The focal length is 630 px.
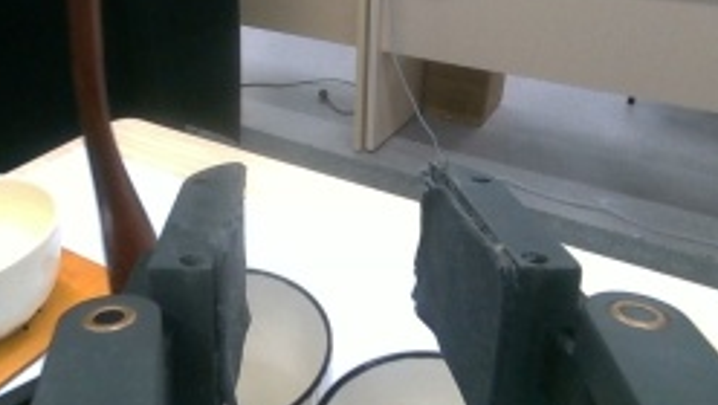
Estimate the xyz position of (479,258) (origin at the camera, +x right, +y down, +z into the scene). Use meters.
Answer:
(0.015, 0.007, 0.083)

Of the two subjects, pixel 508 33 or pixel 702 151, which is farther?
pixel 702 151

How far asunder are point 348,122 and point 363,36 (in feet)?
1.423

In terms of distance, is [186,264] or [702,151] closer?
[186,264]

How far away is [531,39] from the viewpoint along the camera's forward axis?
158.1 centimetres

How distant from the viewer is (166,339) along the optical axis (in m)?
0.072

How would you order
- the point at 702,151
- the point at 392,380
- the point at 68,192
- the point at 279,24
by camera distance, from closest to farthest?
the point at 392,380 < the point at 68,192 < the point at 279,24 < the point at 702,151

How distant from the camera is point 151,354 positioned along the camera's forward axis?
60 mm

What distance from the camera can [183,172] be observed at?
0.568m

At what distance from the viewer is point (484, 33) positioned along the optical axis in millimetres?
1624

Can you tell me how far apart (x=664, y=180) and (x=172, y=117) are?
1.399m

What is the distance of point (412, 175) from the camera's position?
73.30 inches

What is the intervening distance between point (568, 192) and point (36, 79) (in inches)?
54.92

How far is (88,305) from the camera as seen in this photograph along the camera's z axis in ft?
0.219

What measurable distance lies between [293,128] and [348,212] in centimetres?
160.7

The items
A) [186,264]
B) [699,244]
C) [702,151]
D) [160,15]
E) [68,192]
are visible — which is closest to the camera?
[186,264]

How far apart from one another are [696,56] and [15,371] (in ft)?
4.911

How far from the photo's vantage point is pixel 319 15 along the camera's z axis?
1827 mm

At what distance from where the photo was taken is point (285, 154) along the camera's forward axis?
6.345ft

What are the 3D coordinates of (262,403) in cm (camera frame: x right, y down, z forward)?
(-4.4, 9.0, 28.4)

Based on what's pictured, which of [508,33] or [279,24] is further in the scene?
[279,24]

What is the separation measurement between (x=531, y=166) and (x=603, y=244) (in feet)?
1.292

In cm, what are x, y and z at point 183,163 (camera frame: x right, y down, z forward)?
(-16.7, -3.7, 58.3)
